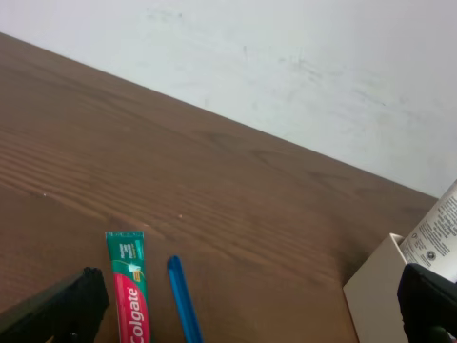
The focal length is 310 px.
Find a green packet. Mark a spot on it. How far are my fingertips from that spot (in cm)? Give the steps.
Where the fingertips would meet: at (245, 281), depth ≈ 9.5 cm
Green packet: at (125, 242), depth ≈ 27.1 cm
Forward = object depth − fingertip depth = 27.1 − 9.5 = 17.6 cm
Right of the fingertips ≈ -10.7 cm
Down from the fingertips ≈ 2.8 cm
Straight-line distance = √(forward² + right² + down²) = √(17.6² + (-10.7)² + 2.8²) = 20.8 cm
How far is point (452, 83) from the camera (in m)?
0.553
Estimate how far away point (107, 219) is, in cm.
30.4
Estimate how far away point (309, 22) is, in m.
0.511
